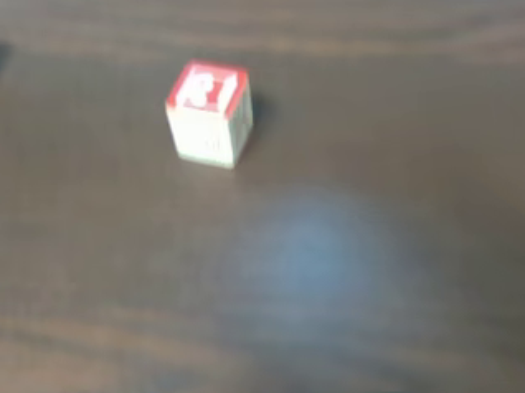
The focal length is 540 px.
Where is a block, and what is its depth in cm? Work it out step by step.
Location: (208, 99)
Opposite edges: (200, 163), (218, 65)
Span in the image = √((218 - 200)² + (163 - 65)²) = 100 px
Physical span ≈ 4.4 cm
Depth = focal length × physical span / span in the image = 540 × 4.4 / 100 = 23.8 cm
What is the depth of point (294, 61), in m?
0.285
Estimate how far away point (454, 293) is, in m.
0.213
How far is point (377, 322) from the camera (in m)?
0.210
